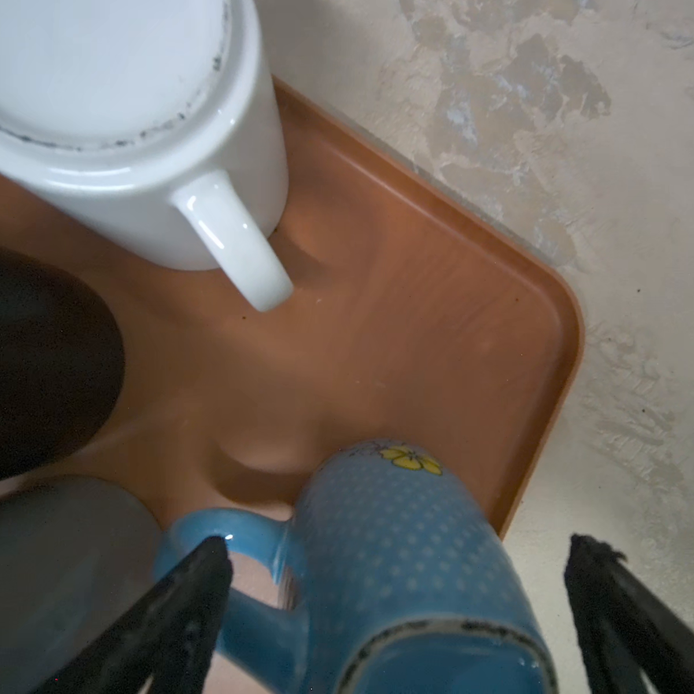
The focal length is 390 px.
tool tip to the mug seen at (114, 102): 12.6 centimetres.
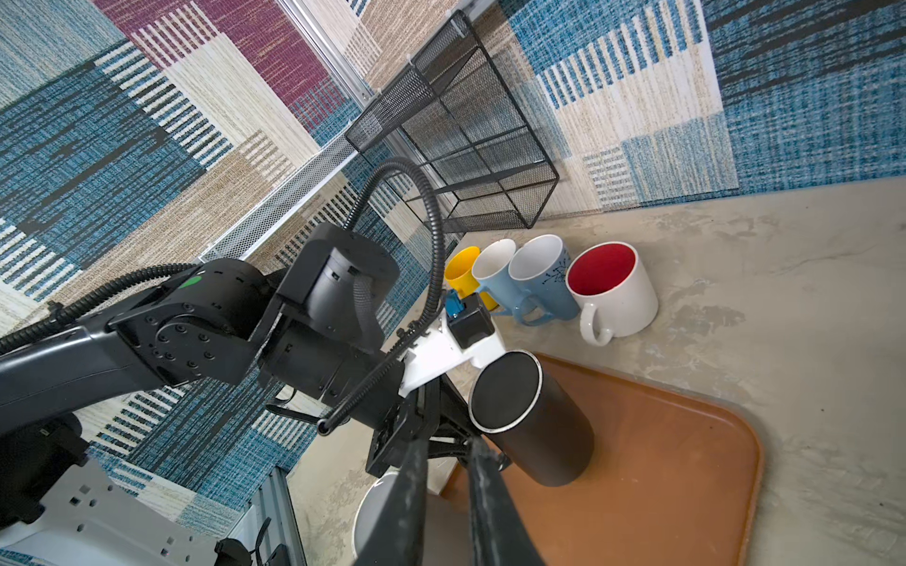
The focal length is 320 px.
tool tip to the pale blue cup seen at (489, 286): 40.7 centimetres.
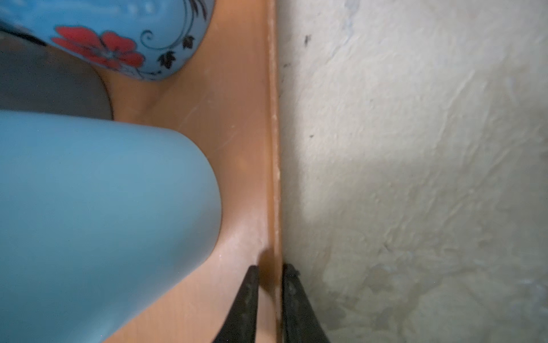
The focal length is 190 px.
tool tip to the shallow orange-brown tray seen at (215, 101): 8.7 centimetres.
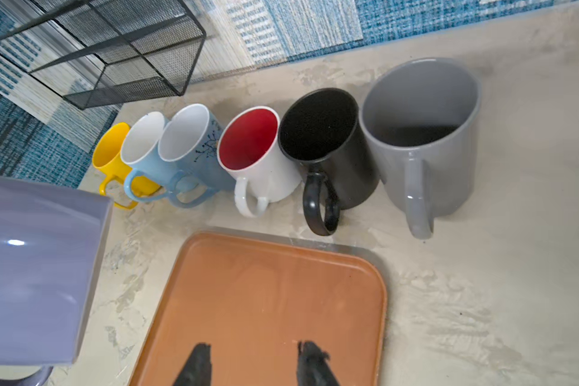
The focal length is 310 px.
tool tip to the mug seen at (420, 108): 25.7 centimetres.
